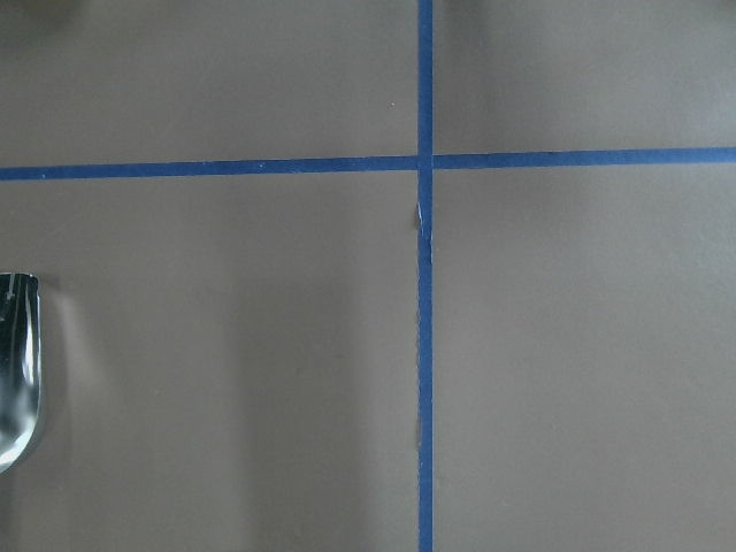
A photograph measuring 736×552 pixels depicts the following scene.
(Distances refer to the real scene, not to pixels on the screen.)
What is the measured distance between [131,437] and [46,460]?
73 mm

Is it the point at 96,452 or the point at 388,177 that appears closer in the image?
the point at 388,177

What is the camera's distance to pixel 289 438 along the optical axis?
39.1cm

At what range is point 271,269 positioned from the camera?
1.272 feet

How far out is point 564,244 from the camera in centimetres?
36.8

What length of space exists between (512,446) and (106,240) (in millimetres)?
333

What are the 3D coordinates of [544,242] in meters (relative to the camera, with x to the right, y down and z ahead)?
(0.121, -0.022, 0.369)

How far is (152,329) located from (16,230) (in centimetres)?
13.1

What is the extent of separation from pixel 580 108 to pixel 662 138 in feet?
0.19

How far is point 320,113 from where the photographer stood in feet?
1.25

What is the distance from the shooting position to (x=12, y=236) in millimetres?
406

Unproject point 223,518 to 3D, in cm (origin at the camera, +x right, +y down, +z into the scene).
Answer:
(-10.9, 18.3, 39.8)

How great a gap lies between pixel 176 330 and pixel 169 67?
19.4 centimetres

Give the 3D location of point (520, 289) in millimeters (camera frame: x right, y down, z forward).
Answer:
(105, 10, 372)

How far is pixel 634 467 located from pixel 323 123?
0.33 m

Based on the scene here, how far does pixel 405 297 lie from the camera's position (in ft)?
1.25

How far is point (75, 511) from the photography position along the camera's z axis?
41.0 centimetres

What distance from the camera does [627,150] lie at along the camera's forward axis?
1.186 ft

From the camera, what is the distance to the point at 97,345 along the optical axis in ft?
1.32

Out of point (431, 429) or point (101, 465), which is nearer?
point (431, 429)

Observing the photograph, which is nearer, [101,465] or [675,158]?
[675,158]
